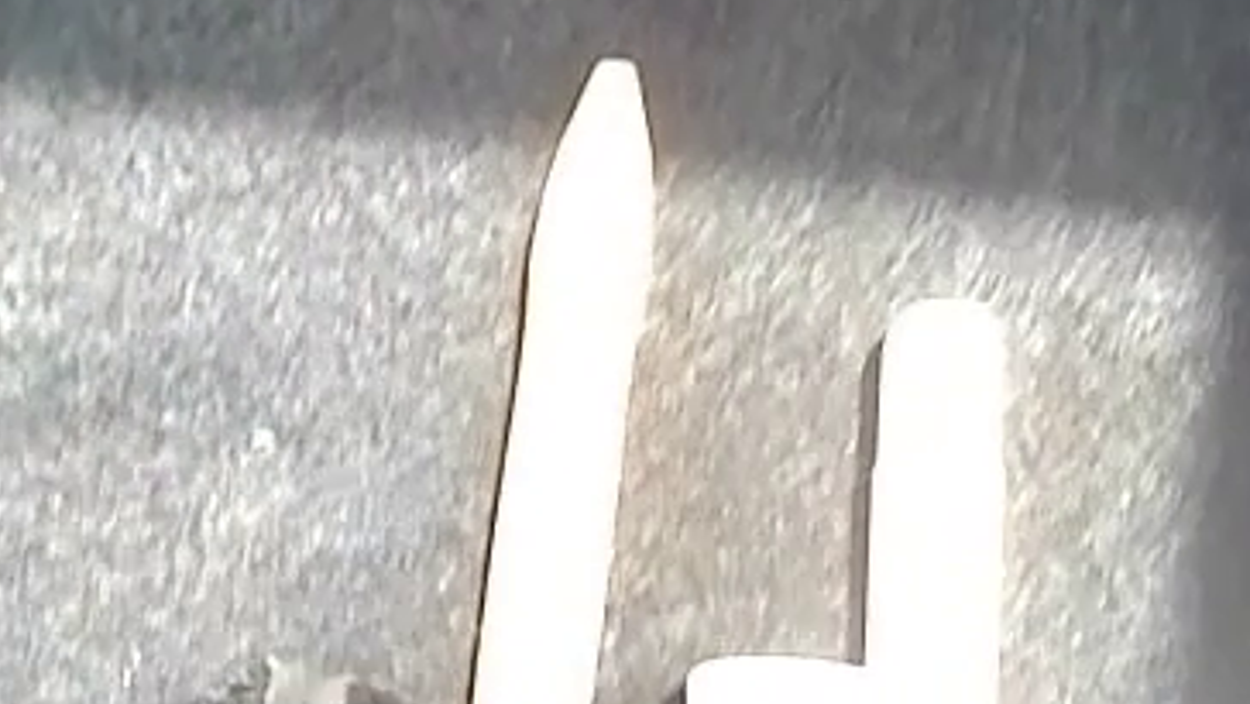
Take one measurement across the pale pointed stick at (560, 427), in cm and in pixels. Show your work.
True span: about 1.2 cm
Edges: (509, 421), (622, 436)
Apparent span = sqrt((622 - 509)^2 + (436 - 421)^2) = 114 px
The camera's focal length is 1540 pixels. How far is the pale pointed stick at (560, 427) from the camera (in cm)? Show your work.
Distance from the camera = focal length * true span / apparent span = 1540 * 1.2 / 114 = 16.2 cm
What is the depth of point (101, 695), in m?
0.16
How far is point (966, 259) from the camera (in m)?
0.17
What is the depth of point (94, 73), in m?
0.16
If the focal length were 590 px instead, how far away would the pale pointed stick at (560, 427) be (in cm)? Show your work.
Distance from the camera = focal length * true span / apparent span = 590 * 1.2 / 114 = 6.2 cm
